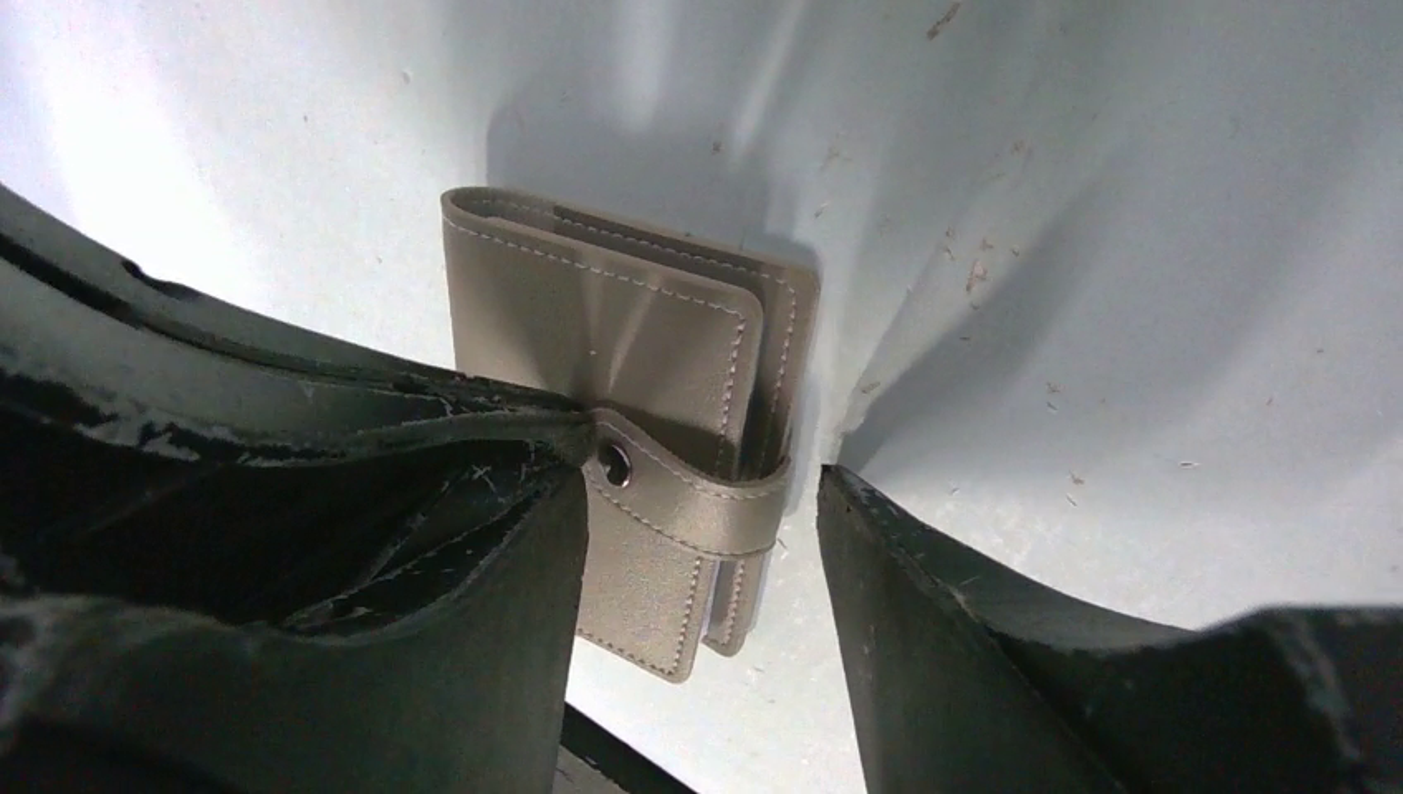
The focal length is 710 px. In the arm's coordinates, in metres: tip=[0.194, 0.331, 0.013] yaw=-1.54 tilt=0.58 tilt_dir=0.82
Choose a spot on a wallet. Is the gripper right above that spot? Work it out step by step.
Wallet: pixel (621, 315)
Where the gripper would land: (704, 481)
Gap right in the image: about -0.013 m
Gap up in the image: about 0.037 m
Image right, in the arm's axes = (cos(yaw), sin(yaw)) = (cos(-1.54), sin(-1.54)) = (0.031, -1.000)
Image up, in the arm's axes = (-sin(yaw), cos(yaw)) = (1.000, 0.031)
Move = gap right * image right + gap up * image up = -0.013 * (0.031, -1.000) + 0.037 * (1.000, 0.031) = (0.037, 0.014) m
Goal = tip + move = (0.194, 0.331) + (0.037, 0.014) = (0.231, 0.345) m
Length of the move = sqrt(0.037^2 + 0.014^2) = 0.040 m
Lined up (within 0.02 m)? 0.040 >= 0.02, so no
